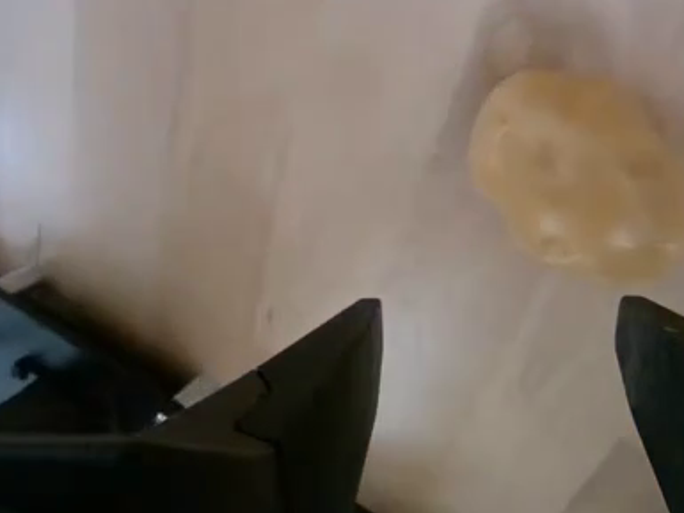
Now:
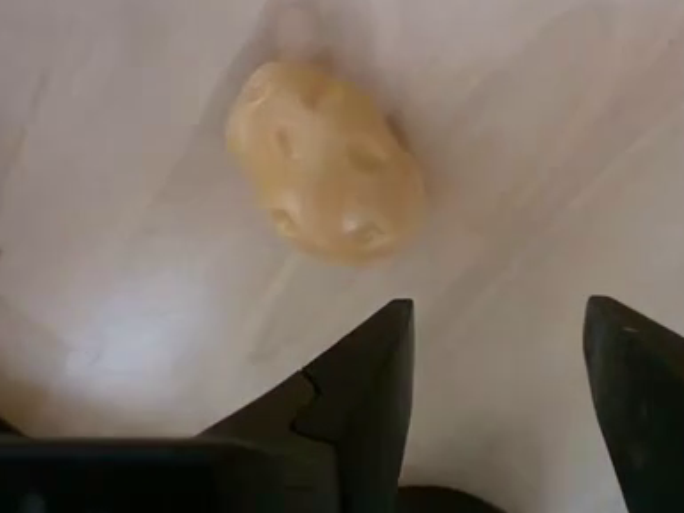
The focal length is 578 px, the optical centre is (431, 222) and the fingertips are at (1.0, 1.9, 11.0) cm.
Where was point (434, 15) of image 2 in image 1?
out of view
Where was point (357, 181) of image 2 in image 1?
[626, 190]
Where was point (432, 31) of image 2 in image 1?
out of view
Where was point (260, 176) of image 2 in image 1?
[515, 204]
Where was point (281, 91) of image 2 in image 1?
[529, 110]
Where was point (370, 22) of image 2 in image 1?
[598, 10]
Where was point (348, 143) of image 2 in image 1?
[610, 151]
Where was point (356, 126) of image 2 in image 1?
[617, 131]
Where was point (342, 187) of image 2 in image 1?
[607, 199]
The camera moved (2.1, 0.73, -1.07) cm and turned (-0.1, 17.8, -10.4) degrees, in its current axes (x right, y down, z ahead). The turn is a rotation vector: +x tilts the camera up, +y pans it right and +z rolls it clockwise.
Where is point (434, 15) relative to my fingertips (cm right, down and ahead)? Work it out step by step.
Match in image 1: out of view, so can't triangulate
Depth ≈ 15.1 cm
Right of the camera = (x - centre x) * depth / focal length = (434 - 431) * 15.1 / 578 = 0.1 cm
Down from the camera = (y - centre y) * depth / focal length = (15 - 222) * 15.1 / 578 = -5.4 cm
From the fingertips = (right, down, depth) - fingertips = (0.1, -5.4, 15.1) - (1.0, 1.9, 11.0) = (-0.9, -7.3, 4.1) cm
If I closed now, would that point be between the fingertips? no
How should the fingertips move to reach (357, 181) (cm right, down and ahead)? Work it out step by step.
Match in image 1: (626, 190)
Lens distortion: small
With the camera's turn undone = (626, 190) rotated by (0.1, -17.8, 10.4) degrees = (443, 209)
Disparity in x = 443 - 357 = 86 px
Pixels from centre = 443 - 431 = 12 px
Depth = (focal length * move right - pixels from centre * move ahead) / disparity = (578 * 2.1 - 12 * (-1.07)) / 86 = (1213.8 - (-12.84)) / 86 = 1226.64 / 86 = 14.3 cm
Right of the camera = (x - centre x) * depth / focal length = (357 - 431) * 14.3 / 578 = -1.8 cm
Down from the camera = (y - centre y) * depth / focal length = (181 - 222) * 14.3 / 578 = -1.0 cm
From the fingertips = (right, down, depth) - fingertips = (-1.8, -1.0, 14.3) - (1.0, 1.9, 11.0) = (-2.8, -2.9, 3.3) cm
If I closed now, would that point be between the fingertips? no
